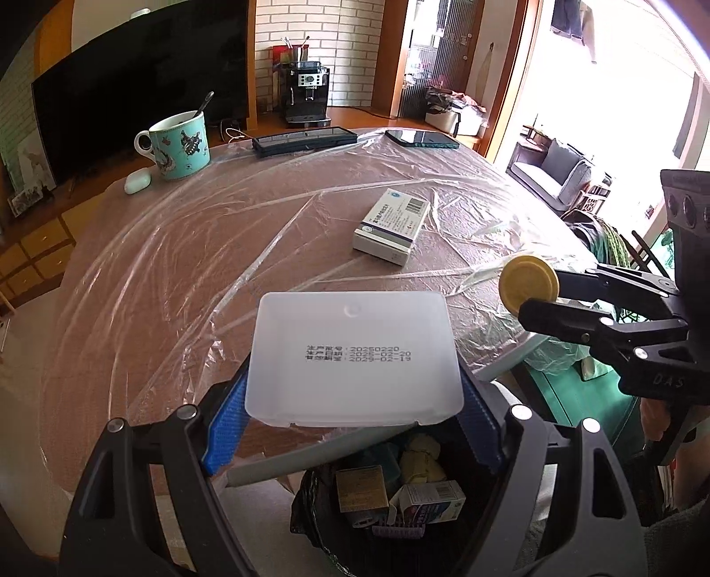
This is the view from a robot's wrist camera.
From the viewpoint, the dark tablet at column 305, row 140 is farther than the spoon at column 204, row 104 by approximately 9.8 centimetres.
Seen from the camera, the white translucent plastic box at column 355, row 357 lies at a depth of 9.5 centimetres.
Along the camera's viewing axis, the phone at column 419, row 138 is 44.0 centimetres out.
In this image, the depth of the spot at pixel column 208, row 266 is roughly 20.6 centimetres.
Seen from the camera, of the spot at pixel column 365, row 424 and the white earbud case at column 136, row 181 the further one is the white earbud case at column 136, row 181.
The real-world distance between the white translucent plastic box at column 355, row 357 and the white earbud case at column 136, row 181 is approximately 39.6 centimetres.
